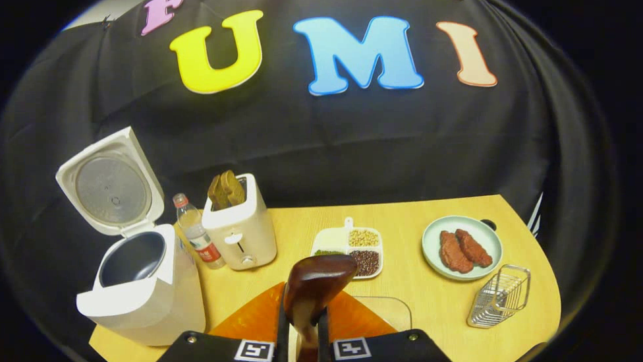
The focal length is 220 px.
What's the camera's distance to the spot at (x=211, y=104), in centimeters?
52.7
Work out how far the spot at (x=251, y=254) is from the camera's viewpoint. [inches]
15.7
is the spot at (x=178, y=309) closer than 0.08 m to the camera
No
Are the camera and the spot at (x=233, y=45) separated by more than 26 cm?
Yes
